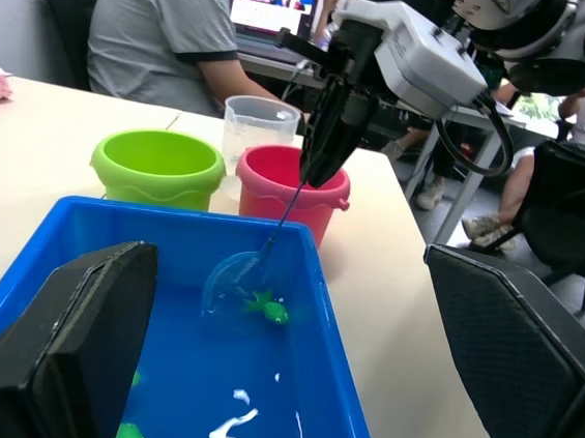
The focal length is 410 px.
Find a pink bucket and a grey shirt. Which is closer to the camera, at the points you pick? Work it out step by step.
Pink bucket: at (262, 200), depth ≈ 33.5 cm
Grey shirt: at (151, 31), depth ≈ 89.7 cm
Depths: 33.5 < 89.7
Closer to the camera: pink bucket
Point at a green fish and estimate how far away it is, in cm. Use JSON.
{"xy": [275, 312], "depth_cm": 31.4}
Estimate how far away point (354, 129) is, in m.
0.263
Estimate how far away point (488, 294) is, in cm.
7.4
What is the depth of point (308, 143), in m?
0.310
